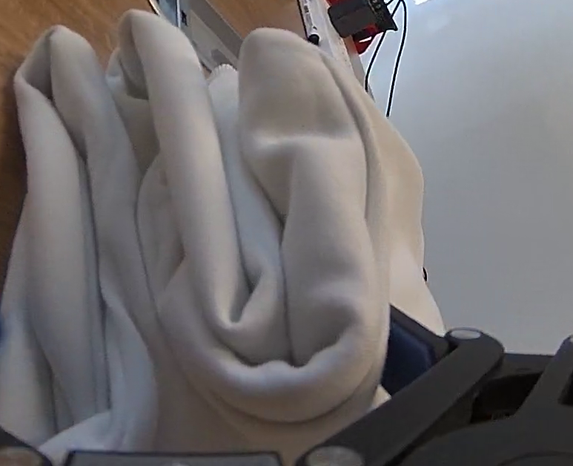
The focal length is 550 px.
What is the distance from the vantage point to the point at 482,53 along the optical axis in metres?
1.895

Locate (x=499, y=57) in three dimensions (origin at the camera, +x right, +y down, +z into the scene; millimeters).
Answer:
(809, -610, 1854)

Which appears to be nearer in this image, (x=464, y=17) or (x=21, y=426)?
(x=21, y=426)

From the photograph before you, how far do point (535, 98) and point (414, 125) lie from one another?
0.462 m

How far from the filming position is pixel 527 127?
5.657 ft

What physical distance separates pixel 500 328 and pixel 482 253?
0.807 feet

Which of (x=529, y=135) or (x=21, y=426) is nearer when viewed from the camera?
(x=21, y=426)

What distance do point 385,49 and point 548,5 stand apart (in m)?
0.700

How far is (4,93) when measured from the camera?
0.160 meters

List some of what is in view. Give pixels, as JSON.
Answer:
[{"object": "pale cream garment", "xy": [196, 203]}]

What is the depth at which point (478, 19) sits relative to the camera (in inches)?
76.47

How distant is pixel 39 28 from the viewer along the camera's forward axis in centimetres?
18.8

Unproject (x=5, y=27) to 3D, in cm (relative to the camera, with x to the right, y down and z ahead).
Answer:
(-10.0, -7.4, 17.0)

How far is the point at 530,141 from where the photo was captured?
1.704 metres

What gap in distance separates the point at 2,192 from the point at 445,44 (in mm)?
2088

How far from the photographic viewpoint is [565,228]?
1557 mm

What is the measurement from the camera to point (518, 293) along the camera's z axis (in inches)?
61.84

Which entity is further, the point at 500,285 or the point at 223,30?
the point at 500,285
